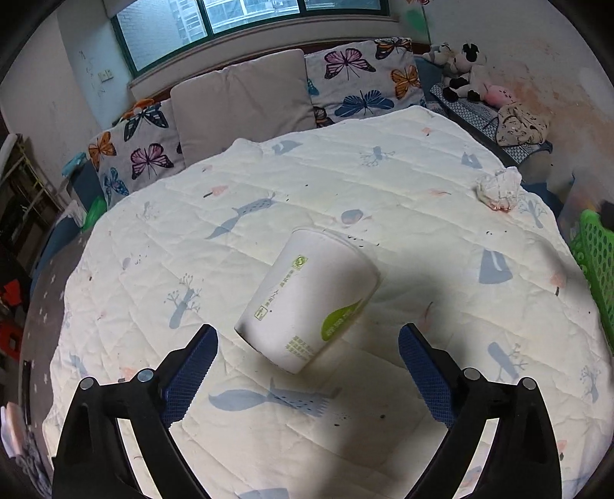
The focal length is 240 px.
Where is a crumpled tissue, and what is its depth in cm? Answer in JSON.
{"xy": [498, 190], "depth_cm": 19.0}
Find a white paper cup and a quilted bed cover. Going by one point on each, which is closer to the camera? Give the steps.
White paper cup: at (309, 301), depth: about 13.6 cm
Quilted bed cover: at (269, 215), depth: about 26.2 cm
Compare the depths: 13.6 < 26.2
Closer: white paper cup
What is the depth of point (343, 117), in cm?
84.1
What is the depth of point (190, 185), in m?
0.34
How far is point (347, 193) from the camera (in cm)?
26.1
